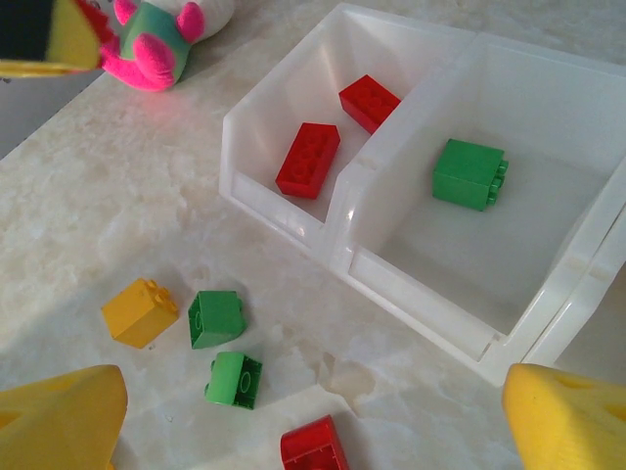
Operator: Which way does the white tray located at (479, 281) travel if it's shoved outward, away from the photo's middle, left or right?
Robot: Right.
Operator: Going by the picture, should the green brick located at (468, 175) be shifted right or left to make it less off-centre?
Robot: Left.
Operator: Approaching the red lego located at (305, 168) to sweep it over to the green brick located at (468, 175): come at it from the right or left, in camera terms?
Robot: Left.
